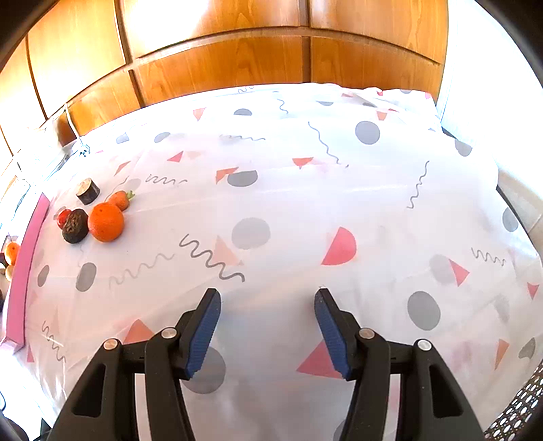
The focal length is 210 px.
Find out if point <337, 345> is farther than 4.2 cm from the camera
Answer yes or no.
Yes.
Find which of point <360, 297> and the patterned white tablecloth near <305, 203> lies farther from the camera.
The patterned white tablecloth near <305, 203>.
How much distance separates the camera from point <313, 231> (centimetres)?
About 15.5 cm.
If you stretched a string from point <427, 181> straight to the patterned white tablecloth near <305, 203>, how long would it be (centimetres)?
About 15.4 cm.
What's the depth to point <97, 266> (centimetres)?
About 14.7 cm.
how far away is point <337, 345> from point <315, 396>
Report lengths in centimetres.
About 4.4 cm.
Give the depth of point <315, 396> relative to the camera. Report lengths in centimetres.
About 8.6 cm.
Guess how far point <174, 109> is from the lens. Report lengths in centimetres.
About 34.0 cm.
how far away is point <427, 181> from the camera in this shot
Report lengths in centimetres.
About 17.9 cm.
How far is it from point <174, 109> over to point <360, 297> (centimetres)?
About 44.6 cm.
